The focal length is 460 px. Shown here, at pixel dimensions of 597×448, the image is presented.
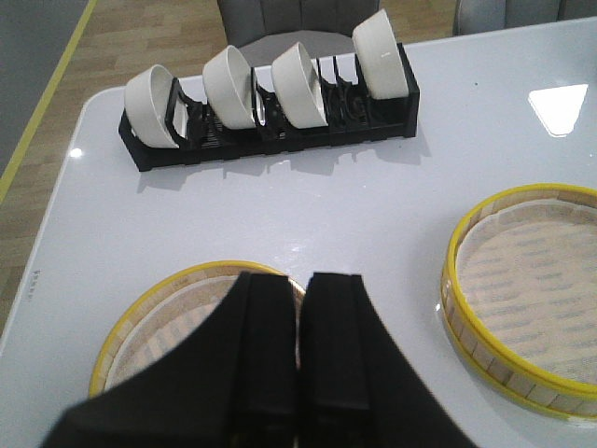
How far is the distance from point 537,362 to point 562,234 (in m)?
0.15

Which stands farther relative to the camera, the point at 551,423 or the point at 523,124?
the point at 523,124

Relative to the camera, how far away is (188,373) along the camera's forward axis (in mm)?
73

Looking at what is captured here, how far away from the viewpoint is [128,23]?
9.111 feet

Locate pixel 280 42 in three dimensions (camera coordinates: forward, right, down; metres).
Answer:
(1.411, -0.059, -0.494)

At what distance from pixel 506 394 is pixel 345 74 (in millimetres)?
537

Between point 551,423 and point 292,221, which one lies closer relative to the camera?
point 551,423

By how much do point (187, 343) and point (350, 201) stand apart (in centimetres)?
51.7

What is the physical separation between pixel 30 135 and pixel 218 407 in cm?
241.3

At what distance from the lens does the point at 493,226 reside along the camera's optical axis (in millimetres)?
495

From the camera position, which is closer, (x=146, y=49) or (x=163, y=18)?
(x=146, y=49)

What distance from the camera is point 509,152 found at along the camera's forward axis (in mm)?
610

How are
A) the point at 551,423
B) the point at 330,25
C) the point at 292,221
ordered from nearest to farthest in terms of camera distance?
the point at 551,423, the point at 292,221, the point at 330,25

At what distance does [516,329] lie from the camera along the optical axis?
425 mm

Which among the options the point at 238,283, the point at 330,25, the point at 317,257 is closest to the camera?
the point at 238,283

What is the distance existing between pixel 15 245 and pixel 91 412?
194.1 cm

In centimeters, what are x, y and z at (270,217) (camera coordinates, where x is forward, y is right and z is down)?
(58.7, -3.8, 1.9)

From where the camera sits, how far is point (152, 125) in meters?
0.61

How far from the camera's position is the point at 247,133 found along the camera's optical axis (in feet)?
2.16

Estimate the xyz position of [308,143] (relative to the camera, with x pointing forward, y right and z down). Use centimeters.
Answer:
(65.2, 1.3, -8.6)

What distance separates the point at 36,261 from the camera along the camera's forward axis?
583mm

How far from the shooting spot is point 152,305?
1.535 ft

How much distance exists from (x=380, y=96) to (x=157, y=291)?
379 mm
